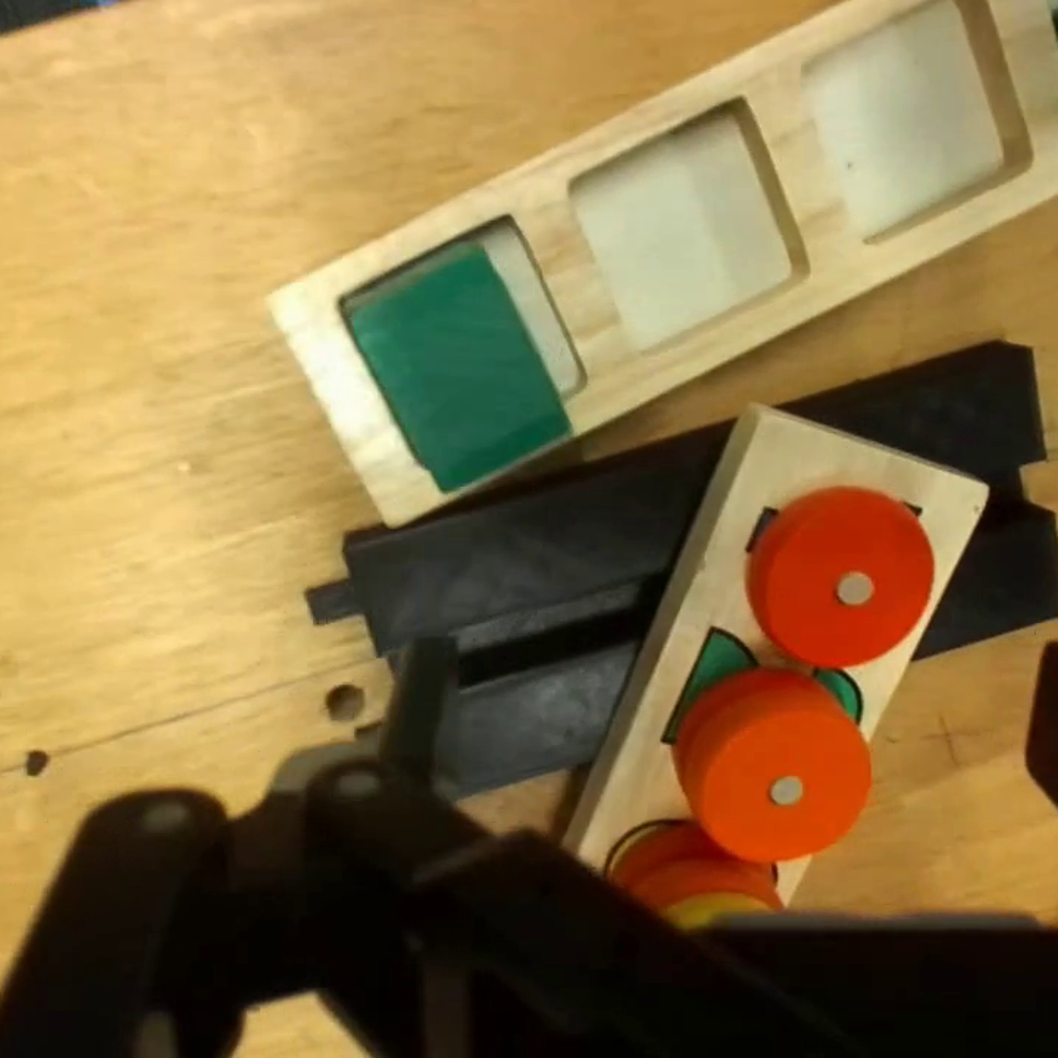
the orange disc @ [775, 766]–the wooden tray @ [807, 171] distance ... 12.0 cm
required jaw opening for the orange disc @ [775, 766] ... 3.7 cm
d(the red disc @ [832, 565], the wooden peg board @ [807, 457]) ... 2.2 cm
